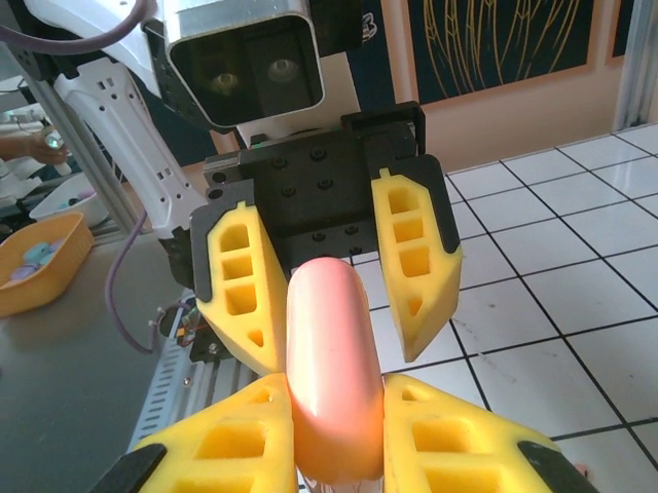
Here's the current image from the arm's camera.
What distance is the spot at pixel (605,243) from the camera at?
Answer: Around 0.51 m
in the picture how much farther away the spot at pixel (34,294) is than the spot at pixel (304,454)
Answer: Around 0.61 m
Quick one: depth of the spot at pixel (281,46)?
Answer: Around 0.12 m
What's the depth of the spot at pixel (137,468) in this frame?
Answer: Around 0.06 m
how far away is the spot at pixel (173,197) from the camera in this shot
Answer: Around 0.47 m
Could you work out the distance between the spot at pixel (173,197) and the spot at pixel (605,243)?
Answer: Around 0.53 m
